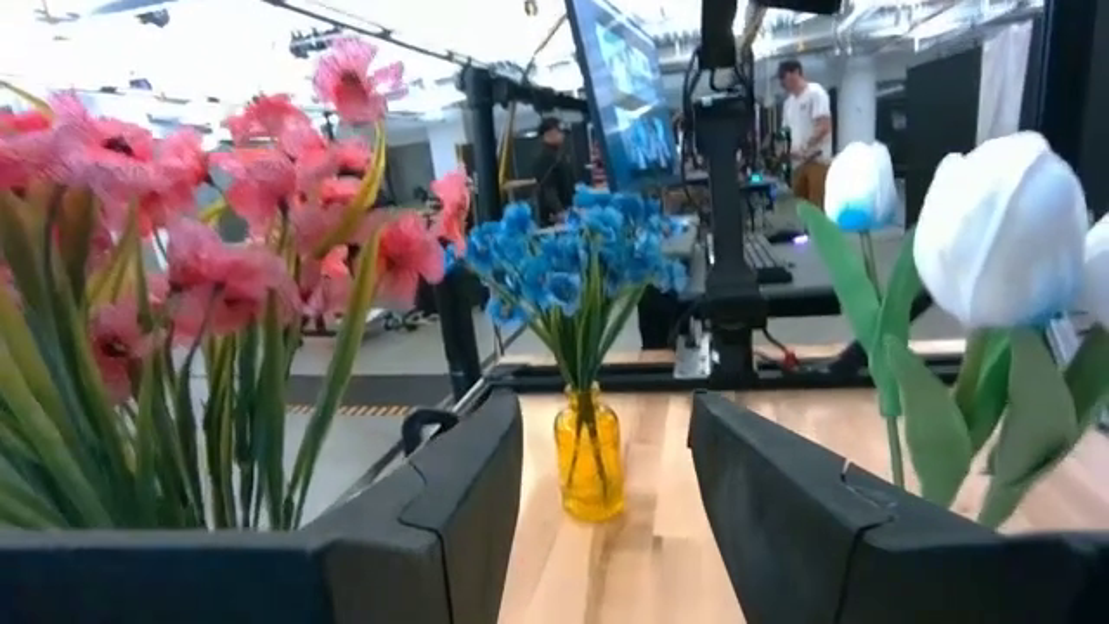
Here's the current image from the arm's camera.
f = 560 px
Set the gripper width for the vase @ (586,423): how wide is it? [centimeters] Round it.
Approx. 6 centimeters.
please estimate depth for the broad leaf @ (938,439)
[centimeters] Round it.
Approx. 17 centimeters.
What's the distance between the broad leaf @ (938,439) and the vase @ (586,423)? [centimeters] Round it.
Approx. 38 centimeters.
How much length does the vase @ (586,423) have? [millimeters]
Approx. 126 millimeters.
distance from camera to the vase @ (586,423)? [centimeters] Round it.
Approx. 53 centimeters.
